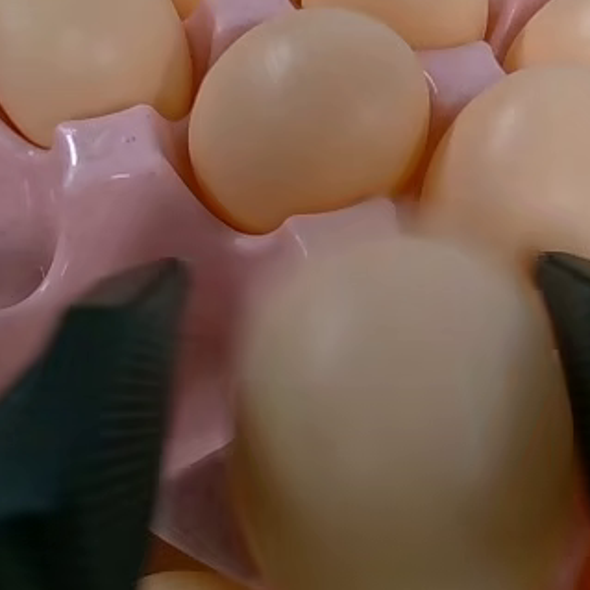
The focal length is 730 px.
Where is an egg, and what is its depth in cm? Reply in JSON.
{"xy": [398, 444], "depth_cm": 7.3}
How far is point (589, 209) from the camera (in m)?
0.098
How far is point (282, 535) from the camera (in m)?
0.077
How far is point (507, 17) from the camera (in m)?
0.143
